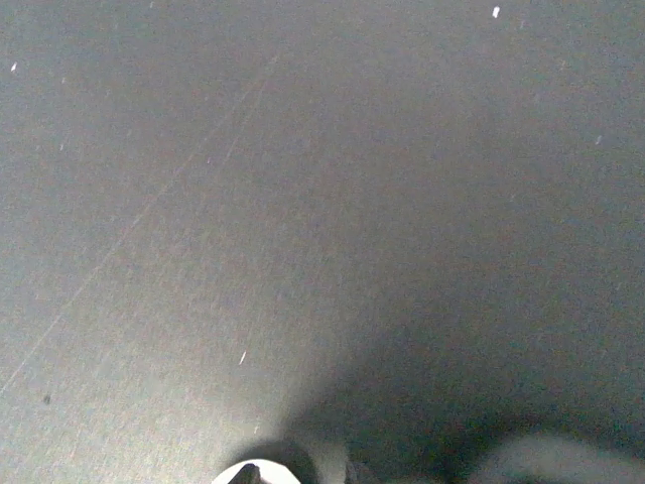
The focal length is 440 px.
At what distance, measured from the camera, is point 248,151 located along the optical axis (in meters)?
0.127

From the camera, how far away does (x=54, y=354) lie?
0.127 meters

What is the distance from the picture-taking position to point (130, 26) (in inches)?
5.48

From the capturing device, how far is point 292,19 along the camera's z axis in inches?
5.13

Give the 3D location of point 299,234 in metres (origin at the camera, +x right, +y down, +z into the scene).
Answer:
(-0.006, -0.002, 0.121)

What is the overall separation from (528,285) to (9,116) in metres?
0.170

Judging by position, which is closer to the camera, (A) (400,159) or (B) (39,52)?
(A) (400,159)

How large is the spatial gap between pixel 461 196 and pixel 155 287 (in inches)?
3.51

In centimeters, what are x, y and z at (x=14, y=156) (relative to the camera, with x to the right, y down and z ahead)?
(-10.4, -2.9, 14.0)

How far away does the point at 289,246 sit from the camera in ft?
0.397

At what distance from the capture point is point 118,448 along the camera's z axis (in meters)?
0.120

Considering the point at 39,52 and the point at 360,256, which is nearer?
the point at 360,256

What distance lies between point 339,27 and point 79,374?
129mm

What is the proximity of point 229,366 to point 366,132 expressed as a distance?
0.246 feet

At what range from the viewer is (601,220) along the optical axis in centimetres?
11.0

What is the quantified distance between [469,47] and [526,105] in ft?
0.073

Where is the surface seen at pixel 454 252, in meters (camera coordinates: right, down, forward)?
(0.033, 0.003, 0.114)

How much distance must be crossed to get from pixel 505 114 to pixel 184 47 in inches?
3.82

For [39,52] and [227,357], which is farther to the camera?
[39,52]

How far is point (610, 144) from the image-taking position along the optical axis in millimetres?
112

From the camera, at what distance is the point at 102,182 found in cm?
13.3
